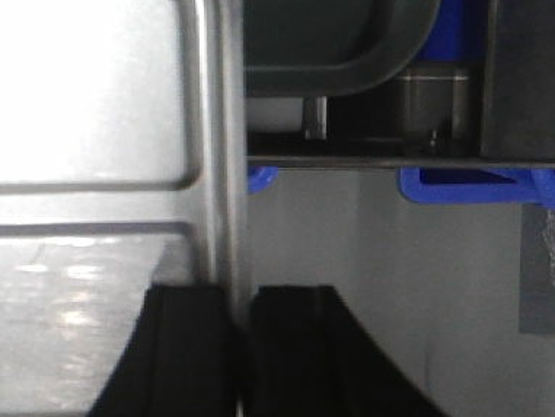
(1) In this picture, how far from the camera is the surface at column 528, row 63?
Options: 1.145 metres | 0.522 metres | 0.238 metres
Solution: 0.238 metres
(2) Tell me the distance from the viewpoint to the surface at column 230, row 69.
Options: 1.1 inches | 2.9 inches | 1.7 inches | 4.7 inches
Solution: 4.7 inches
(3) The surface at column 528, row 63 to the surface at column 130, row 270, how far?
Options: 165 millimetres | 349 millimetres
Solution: 165 millimetres
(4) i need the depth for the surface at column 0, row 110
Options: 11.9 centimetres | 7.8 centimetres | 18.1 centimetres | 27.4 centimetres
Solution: 11.9 centimetres
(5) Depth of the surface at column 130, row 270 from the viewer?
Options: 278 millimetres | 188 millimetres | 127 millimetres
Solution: 127 millimetres
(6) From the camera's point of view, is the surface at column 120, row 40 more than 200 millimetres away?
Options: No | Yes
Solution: No
